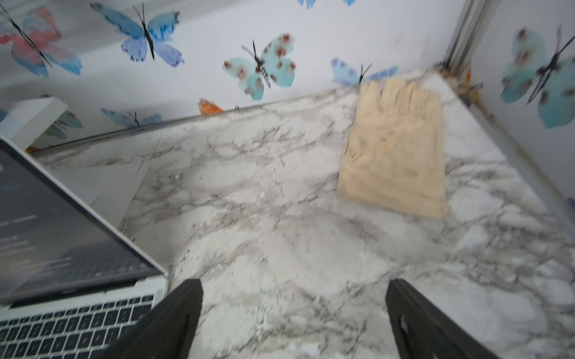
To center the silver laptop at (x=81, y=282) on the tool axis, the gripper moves 29 cm left and 15 cm down.
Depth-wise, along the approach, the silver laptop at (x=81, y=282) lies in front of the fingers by 12 cm.
